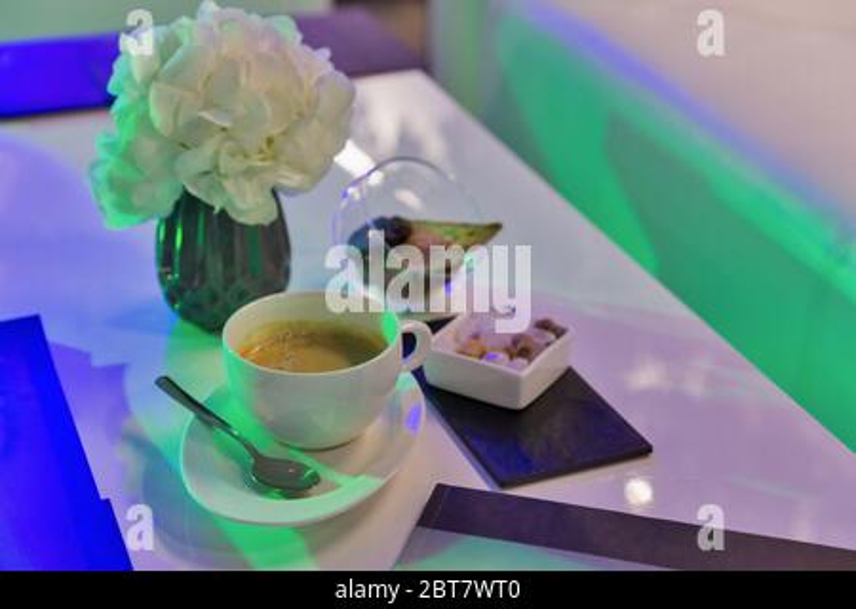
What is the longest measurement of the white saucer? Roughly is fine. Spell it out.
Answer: one hundred thirty-two millimetres
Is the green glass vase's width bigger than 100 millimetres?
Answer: no
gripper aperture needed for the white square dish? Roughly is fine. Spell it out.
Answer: fifty-eight millimetres
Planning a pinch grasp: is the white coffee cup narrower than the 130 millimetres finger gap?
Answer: yes
